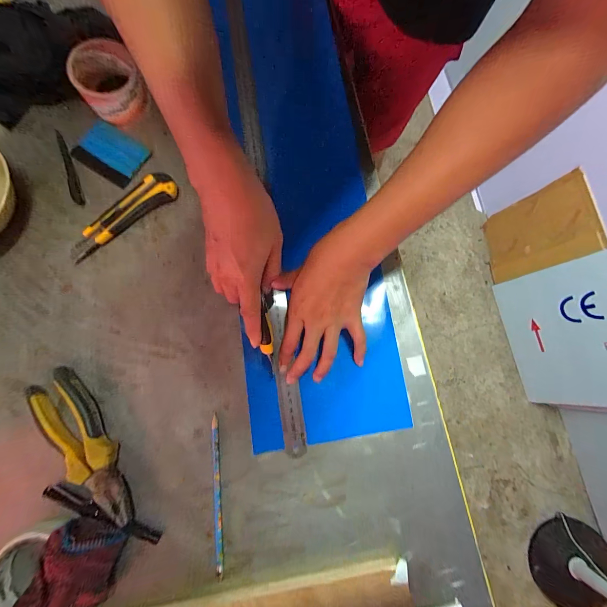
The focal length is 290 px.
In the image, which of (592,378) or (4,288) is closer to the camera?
(4,288)

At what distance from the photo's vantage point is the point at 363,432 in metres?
0.357

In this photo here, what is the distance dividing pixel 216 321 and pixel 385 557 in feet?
1.104

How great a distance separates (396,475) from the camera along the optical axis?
13.69 inches

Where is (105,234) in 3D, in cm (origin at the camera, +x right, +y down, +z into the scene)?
(-26.8, -9.3, 38.9)

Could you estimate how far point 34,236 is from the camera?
400mm

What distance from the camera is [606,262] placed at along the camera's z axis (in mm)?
849

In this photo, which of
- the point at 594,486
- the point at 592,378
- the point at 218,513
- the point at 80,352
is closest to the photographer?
the point at 218,513

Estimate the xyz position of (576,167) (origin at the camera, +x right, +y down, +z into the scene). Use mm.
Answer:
(851, -426, 900)

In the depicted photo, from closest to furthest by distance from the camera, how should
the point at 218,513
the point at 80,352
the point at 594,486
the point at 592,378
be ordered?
1. the point at 218,513
2. the point at 80,352
3. the point at 592,378
4. the point at 594,486

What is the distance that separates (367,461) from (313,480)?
0.223ft

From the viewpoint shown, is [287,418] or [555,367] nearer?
[287,418]

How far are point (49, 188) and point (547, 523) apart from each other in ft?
5.345

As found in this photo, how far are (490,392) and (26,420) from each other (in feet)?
4.231

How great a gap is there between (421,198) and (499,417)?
114.5cm

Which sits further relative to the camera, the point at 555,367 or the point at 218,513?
the point at 555,367

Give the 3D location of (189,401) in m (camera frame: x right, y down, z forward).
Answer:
(-0.143, 0.124, 0.363)

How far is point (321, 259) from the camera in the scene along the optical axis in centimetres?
31.7

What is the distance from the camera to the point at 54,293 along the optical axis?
38.8 cm

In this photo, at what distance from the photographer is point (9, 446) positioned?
13.50 inches

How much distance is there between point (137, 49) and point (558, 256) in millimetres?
1229

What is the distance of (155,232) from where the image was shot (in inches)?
16.02

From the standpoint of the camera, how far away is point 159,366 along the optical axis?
372 mm
